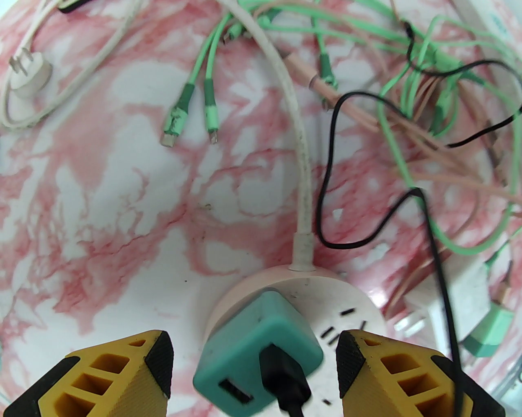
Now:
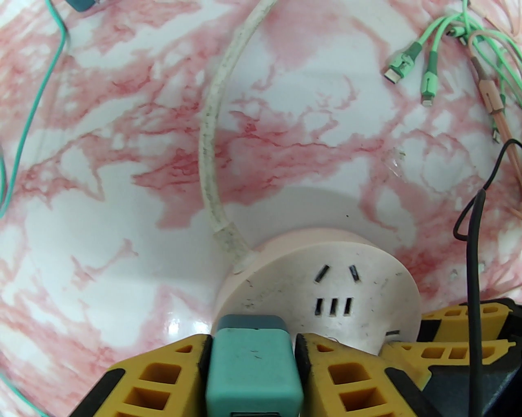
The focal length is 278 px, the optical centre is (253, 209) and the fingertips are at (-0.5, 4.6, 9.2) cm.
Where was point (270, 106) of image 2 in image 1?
[95, 227]
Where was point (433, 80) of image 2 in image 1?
[211, 114]
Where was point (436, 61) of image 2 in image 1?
[213, 88]
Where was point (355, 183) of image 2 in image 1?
[178, 253]
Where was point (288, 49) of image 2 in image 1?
[90, 172]
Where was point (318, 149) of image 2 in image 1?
[138, 242]
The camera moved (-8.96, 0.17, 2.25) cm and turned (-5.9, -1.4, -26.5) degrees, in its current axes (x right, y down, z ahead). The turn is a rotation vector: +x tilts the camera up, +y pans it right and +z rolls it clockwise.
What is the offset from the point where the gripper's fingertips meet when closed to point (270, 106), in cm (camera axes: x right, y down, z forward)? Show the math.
Same point in image 1: (95, 227)
Lens distortion: too large to triangulate
Depth by eye ≈ 12.1 cm
Right of the camera ≈ 0.8 cm
Down from the camera ≈ -4.8 cm
From the fingertips = (right, down, depth) - fingertips = (0.8, -4.8, 12.1) - (-0.5, 4.6, 9.2) = (1.3, -9.4, 2.9) cm
Between the fingers? no
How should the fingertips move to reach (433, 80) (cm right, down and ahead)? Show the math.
Same point in image 1: (211, 114)
Lens distortion: too large to triangulate
Depth by eye ≈ 11.3 cm
Right of the camera ≈ 10.0 cm
Down from the camera ≈ -7.1 cm
From the fingertips = (right, down, depth) - fingertips = (10.0, -7.1, 11.3) - (-0.5, 4.6, 9.2) = (10.5, -11.7, 2.1) cm
Between the fingers? no
